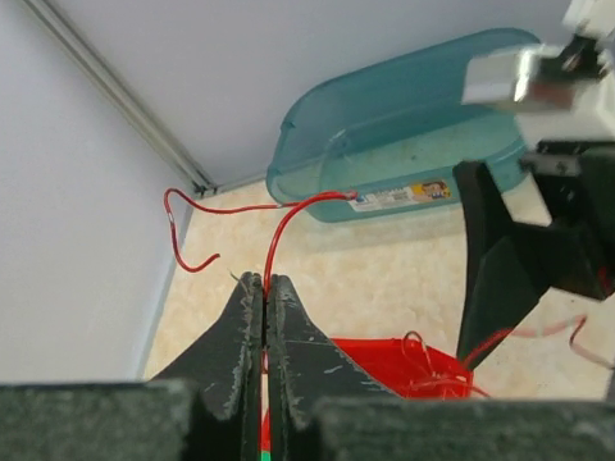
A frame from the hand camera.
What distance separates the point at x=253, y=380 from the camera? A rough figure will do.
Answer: Around 3in.
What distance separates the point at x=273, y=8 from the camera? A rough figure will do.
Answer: Around 30in.
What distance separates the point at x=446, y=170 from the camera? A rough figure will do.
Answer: Around 25in.
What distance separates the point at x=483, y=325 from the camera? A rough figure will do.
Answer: Around 13in.
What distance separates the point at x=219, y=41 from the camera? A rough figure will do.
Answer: Around 32in.
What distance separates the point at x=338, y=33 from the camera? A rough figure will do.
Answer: Around 31in.
